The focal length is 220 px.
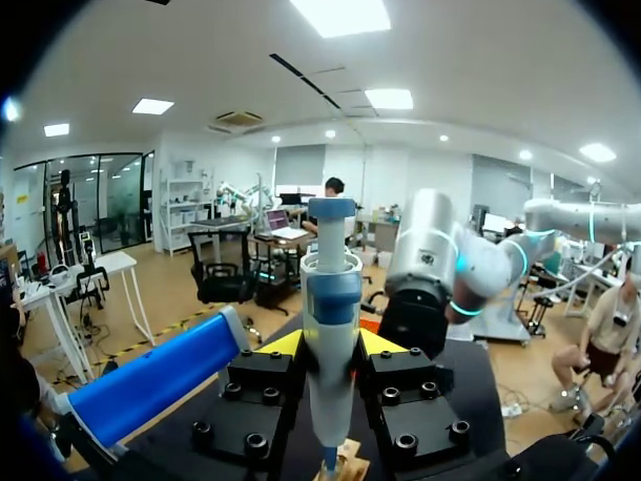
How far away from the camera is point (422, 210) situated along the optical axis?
30.8cm

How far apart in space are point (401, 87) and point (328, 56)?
3.499 ft

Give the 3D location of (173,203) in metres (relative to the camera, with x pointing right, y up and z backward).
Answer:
(-2.961, 0.773, -3.766)

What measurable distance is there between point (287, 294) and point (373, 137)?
3804mm

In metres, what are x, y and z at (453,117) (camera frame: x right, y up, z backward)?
(2.059, 1.973, -2.661)

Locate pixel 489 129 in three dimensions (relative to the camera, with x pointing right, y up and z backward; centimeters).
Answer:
(275.3, 187.7, -256.3)

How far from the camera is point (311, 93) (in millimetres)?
2692

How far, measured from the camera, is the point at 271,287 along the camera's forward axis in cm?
252.0

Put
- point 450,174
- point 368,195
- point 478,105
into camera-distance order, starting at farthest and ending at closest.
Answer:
point 368,195 → point 450,174 → point 478,105

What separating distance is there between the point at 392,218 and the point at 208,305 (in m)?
3.27

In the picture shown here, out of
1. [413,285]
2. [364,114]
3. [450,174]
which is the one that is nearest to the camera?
[413,285]

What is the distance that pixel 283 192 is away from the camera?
615.1 centimetres

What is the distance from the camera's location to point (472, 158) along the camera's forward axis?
4036 mm

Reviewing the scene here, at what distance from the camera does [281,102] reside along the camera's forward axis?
2.98 m

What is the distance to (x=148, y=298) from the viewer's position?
6.750ft

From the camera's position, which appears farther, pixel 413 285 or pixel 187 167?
pixel 187 167

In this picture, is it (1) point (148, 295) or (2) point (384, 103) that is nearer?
(1) point (148, 295)

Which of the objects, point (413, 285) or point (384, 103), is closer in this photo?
point (413, 285)

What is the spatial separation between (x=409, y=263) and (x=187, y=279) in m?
3.26

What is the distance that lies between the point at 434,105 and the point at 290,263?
304.6cm

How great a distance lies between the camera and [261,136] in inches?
185.14

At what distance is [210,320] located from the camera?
0.863 ft

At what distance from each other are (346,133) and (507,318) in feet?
14.50
